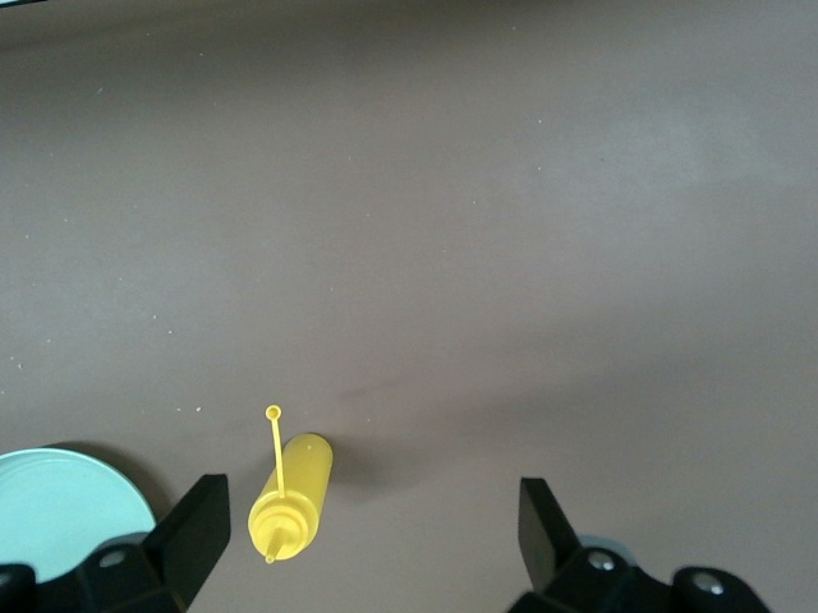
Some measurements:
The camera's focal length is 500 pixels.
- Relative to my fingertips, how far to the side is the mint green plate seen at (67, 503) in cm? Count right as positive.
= -30.4
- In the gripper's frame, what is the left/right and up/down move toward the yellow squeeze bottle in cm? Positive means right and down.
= [-7.2, +9.5]
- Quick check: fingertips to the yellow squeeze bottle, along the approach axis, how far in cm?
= 15.4
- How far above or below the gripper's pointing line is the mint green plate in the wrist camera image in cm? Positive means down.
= +15.2
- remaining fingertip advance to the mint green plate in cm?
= 27.4
